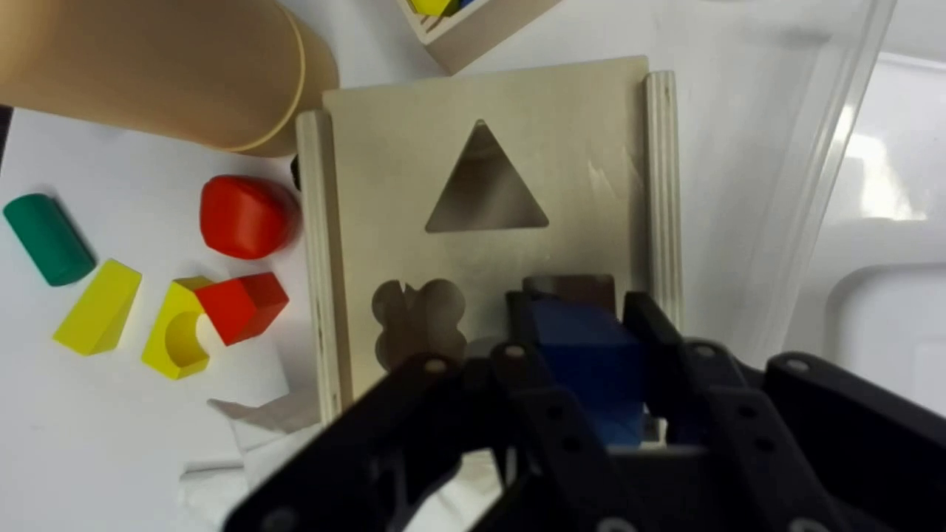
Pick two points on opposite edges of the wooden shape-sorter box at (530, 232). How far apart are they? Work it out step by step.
Physical size ≈ 13.9 cm
Edges: (309, 257), (678, 216)
Size in the image = √((678 - 309)² + (257 - 216)²) = 371 px
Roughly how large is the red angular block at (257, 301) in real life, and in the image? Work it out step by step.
Physical size ≈ 4.7 cm
Edges: (210, 318), (285, 292)
Size in the image = √((285 - 210)² + (318 - 292)²) = 79 px
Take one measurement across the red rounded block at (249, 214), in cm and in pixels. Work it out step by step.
Physical size ≈ 5.0 cm
Edges: (244, 259), (254, 177)
Size in the image = √((254 - 244)² + (259 - 177)²) = 83 px
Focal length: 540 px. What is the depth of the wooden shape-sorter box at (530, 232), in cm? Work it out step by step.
Distance from the camera = focal length × physical size / size in the image = 540 × 13.9 / 371 = 20.2 cm
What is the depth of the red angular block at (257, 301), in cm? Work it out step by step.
Distance from the camera = focal length × physical size / size in the image = 540 × 4.7 / 79 = 32.1 cm
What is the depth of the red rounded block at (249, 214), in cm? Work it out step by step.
Distance from the camera = focal length × physical size / size in the image = 540 × 5.0 / 83 = 32.5 cm
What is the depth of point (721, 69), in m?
0.310
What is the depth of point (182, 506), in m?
0.385
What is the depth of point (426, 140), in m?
0.210
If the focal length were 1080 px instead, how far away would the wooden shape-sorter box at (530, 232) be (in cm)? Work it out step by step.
Distance from the camera = focal length × physical size / size in the image = 1080 × 13.9 / 371 = 40.5 cm
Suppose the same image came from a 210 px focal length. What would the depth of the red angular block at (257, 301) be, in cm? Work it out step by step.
Distance from the camera = focal length × physical size / size in the image = 210 × 4.7 / 79 = 12.5 cm
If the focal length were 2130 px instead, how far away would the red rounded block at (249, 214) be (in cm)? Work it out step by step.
Distance from the camera = focal length × physical size / size in the image = 2130 × 5.0 / 83 = 128.3 cm
